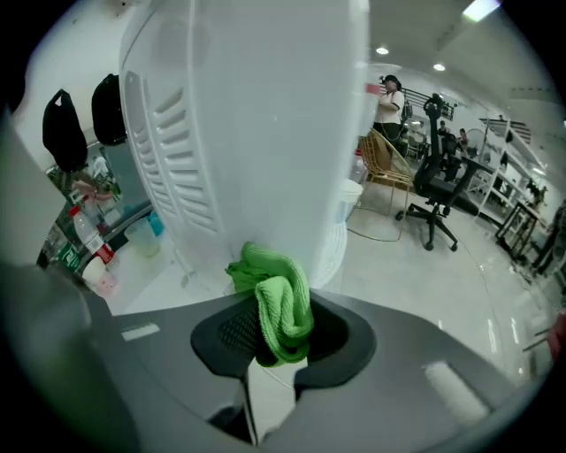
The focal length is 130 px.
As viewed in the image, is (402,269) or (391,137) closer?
(402,269)

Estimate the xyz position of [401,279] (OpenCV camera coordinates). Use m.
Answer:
(0.702, 0.334, 0.618)

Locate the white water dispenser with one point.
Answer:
(256, 134)

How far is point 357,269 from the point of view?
705mm

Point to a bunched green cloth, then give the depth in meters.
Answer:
[275,306], 0.077 meters

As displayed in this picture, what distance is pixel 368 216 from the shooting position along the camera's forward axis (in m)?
1.094

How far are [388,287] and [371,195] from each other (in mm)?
1175

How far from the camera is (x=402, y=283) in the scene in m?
0.595

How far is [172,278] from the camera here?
0.277 metres

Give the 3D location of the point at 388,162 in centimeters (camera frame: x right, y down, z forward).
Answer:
(56.8, -33.5, 58.1)

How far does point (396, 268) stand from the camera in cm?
67.5

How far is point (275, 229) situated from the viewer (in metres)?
0.087

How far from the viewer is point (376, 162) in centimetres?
65.2

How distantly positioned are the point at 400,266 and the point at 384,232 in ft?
1.068

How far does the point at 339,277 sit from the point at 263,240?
0.708 m

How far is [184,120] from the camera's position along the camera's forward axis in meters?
0.063

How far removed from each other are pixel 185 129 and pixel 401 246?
1.216m

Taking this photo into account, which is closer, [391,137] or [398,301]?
[398,301]

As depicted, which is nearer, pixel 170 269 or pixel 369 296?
pixel 170 269
